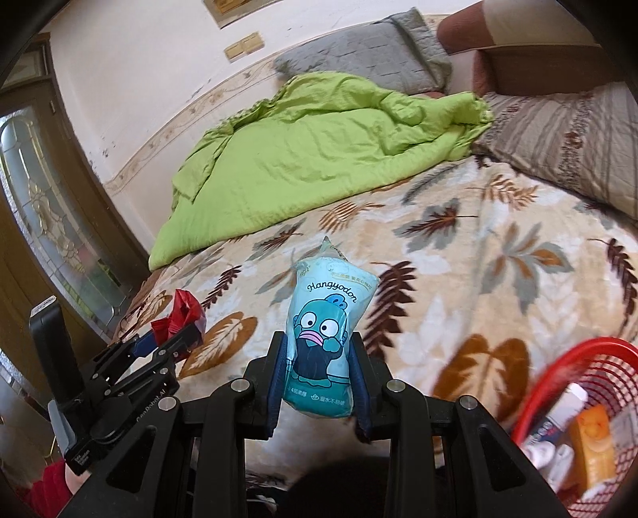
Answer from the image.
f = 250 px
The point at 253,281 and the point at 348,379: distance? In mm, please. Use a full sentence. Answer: The direct distance between the point at 253,281 and the point at 348,379 works out to 403 millimeters.
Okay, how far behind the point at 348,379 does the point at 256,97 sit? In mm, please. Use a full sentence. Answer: Relative to the point at 348,379, the point at 256,97 is further back by 715 millimeters.
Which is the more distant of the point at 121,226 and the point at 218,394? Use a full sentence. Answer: Of the point at 121,226 and the point at 218,394, the one sitting further away is the point at 121,226.
